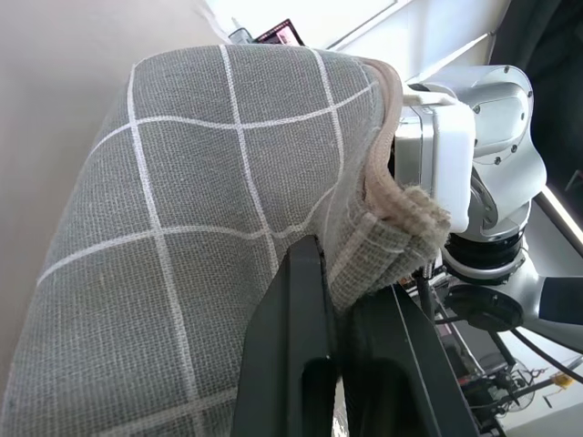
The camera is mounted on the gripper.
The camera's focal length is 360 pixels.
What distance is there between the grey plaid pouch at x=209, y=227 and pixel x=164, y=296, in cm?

around 2 centimetres

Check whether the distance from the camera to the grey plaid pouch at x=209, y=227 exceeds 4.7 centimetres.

yes

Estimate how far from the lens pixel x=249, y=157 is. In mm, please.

around 116 millimetres

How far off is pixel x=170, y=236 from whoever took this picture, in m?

around 0.09 metres

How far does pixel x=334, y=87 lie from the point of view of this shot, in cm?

around 12 centimetres

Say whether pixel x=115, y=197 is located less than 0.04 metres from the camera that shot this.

no

